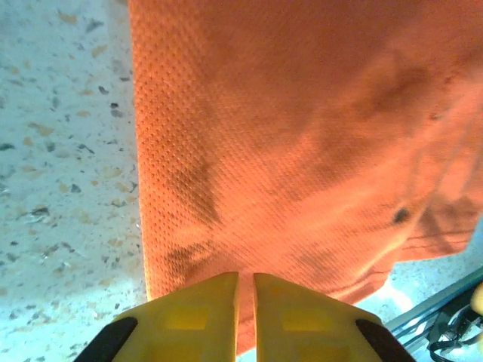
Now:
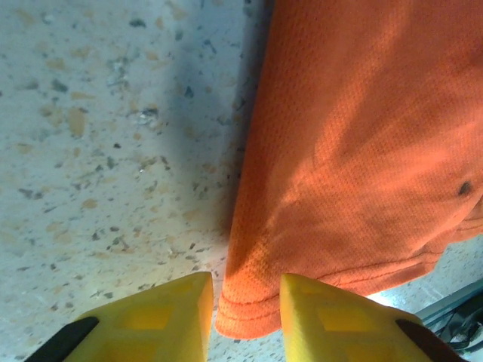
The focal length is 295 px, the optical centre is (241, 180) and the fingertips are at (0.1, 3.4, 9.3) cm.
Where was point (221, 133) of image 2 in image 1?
[119, 213]
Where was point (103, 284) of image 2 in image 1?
[32, 351]
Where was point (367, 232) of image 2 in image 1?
[300, 269]
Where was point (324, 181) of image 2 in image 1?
[239, 233]
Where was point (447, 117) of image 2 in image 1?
[362, 159]
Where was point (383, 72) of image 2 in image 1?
[276, 132]
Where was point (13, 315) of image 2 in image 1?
out of view
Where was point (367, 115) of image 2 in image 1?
[270, 171]
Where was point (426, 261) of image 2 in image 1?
[374, 280]
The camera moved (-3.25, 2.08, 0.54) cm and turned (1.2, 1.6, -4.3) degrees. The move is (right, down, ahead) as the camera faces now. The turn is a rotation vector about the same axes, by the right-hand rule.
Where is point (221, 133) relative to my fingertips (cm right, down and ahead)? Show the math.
In image 1: (119, 213)
Lens distortion: small
With the camera's turn undone = (119, 213) rotated by (-1.2, -1.6, 4.3) degrees = (107, 210)
Disparity in x = 107 - 221 = -114 px
Pixels from centre = 107 - 241 = -134 px
Depth = (focal length × move right - pixels from centre × move ahead) / disparity = (295 × (-3.25) - (-134) × 0.54) / (-114) = (-958.75 - (-72.36)) / (-114) = -886.39 / (-114) = 7.8 cm
Right of the camera = (x - centre x) × depth / focal length = (221 - 241) × 7.8 / 295 = -0.5 cm
Down from the camera = (y - centre y) × depth / focal length = (133 - 180) × 7.8 / 295 = -1.2 cm
From the fingertips = (right, down, depth) - fingertips = (-0.5, -1.2, 7.8) - (0.1, 3.4, 9.3) = (-0.6, -4.6, -1.5) cm
If I closed now, would that point be between the fingertips? no
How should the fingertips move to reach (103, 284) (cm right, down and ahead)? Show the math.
In image 1: (32, 351)
Lens distortion: small
With the camera's turn undone = (32, 351) rotated by (-1.2, -1.6, 4.3) degrees = (4, 346)
Disparity in x = 4 - 103 = -99 px
Pixels from centre = 4 - 241 = -237 px
Depth = (focal length × move right - pixels from centre × move ahead) / disparity = (295 × (-3.25) - (-237) × 0.54) / (-99) = (-958.75 - (-127.98)) / (-99) = -830.77 / (-99) = 8.4 cm
Right of the camera = (x - centre x) × depth / focal length = (103 - 241) × 8.4 / 295 = -3.9 cm
Down from the camera = (y - centre y) × depth / focal length = (284 - 180) × 8.4 / 295 = 3.0 cm
From the fingertips = (right, down, depth) - fingertips = (-3.9, 3.0, 8.4) - (0.1, 3.4, 9.3) = (-4.0, -0.4, -0.9) cm
If I closed now, would that point be between the fingertips? maybe
